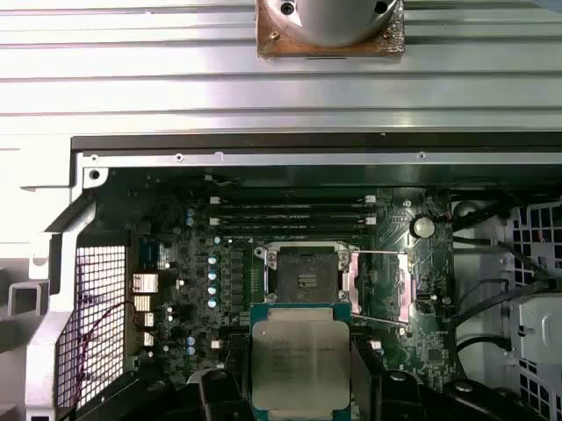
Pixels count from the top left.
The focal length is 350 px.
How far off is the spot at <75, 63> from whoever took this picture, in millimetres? roughly 373 mm
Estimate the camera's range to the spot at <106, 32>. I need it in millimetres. roughly 375 mm
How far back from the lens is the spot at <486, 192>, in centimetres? roughly 35.7 cm
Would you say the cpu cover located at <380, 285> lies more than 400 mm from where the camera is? nope
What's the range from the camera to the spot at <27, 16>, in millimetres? roughly 379 mm
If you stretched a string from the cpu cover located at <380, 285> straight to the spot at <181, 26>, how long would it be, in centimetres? roughly 34.2 cm
